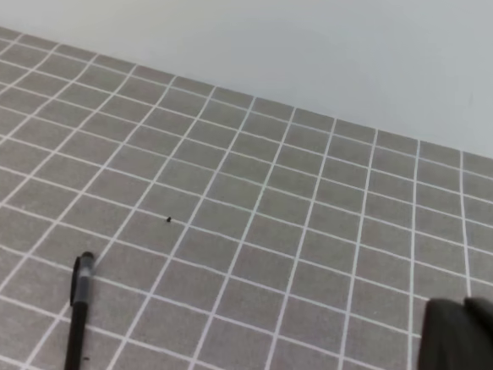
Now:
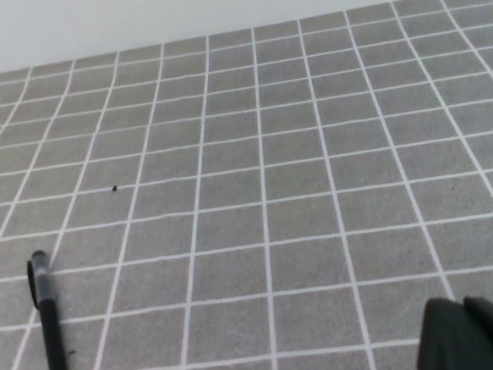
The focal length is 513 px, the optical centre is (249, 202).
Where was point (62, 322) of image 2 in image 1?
[87, 327]
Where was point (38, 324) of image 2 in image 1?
[66, 319]
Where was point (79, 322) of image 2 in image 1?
[101, 333]
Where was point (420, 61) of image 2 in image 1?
[463, 221]
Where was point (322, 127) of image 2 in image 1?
[360, 245]
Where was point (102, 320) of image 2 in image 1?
[120, 341]
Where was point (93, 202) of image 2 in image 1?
[147, 224]
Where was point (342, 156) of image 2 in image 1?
[366, 281]
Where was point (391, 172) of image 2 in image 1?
[401, 317]
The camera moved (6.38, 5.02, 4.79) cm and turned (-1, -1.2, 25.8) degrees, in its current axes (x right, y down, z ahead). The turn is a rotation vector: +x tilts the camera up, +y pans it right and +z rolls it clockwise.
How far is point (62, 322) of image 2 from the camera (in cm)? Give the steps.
Same point in image 1: (87, 327)
Lens distortion: small
Corrected for the turn = (87, 327) rotated by (1, 1.2, -25.8) degrees = (167, 372)
Parallax in x = 167 − 62 = 105 px
Pixels from centre = 167 − 249 = -82 px
Depth = (focal length × move right − pixels from centre × move ahead) / parallax = (513 × 6.38 − (-82) × 4.79) / 105 = (3272.94 − (-392.78)) / 105 = 3665.72 / 105 = 34.9 cm
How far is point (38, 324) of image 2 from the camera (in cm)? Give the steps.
Same point in image 1: (66, 319)
Lens distortion: small
Corrected for the turn = (66, 319) rotated by (1, 1.2, -25.8) degrees = (145, 374)
Parallax in x = 145 − 38 = 107 px
Pixels from centre = 145 − 249 = -104 px
Depth = (focal length × move right − pixels from centre × move ahead) / parallax = (513 × 6.38 − (-104) × 4.79) / 107 = (3272.94 − (-498.16)) / 107 = 3771.1 / 107 = 35.2 cm
